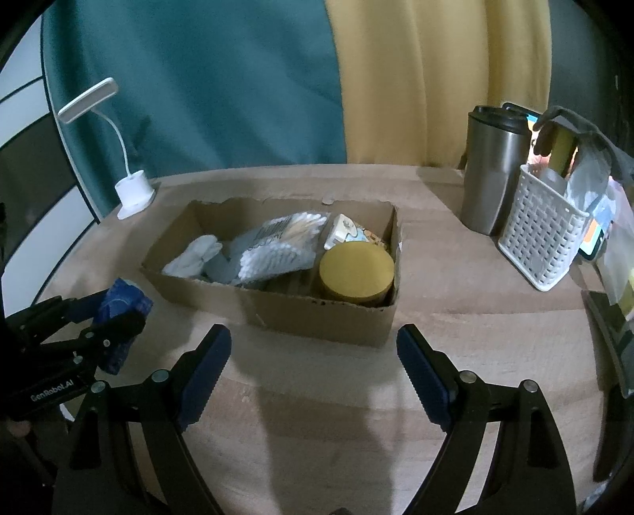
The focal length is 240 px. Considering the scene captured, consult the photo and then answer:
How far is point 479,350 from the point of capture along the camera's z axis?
17.2 centimetres

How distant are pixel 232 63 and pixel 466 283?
1.689 ft

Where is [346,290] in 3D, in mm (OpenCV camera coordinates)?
(22, 22, 164)

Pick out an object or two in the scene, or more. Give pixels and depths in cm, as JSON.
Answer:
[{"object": "open cardboard box", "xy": [277, 313], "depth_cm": 18.7}, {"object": "round yellow-lidded tin", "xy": [357, 271], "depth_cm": 17.4}]

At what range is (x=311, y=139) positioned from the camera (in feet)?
1.480

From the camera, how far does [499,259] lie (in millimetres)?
240

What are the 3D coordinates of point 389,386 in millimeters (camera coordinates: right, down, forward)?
(60, 102, 169)

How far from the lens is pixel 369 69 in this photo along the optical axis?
0.312m

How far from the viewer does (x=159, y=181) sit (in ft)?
1.874

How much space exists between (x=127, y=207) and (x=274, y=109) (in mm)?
414

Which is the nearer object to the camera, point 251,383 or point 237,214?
point 251,383

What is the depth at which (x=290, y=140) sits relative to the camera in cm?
45.9

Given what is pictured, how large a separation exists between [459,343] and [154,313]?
0.333 m

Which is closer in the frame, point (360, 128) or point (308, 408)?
point (308, 408)

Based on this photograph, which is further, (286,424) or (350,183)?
(350,183)

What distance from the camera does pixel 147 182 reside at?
46.7 cm

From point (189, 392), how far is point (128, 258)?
15.53 inches

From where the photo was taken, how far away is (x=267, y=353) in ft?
0.670
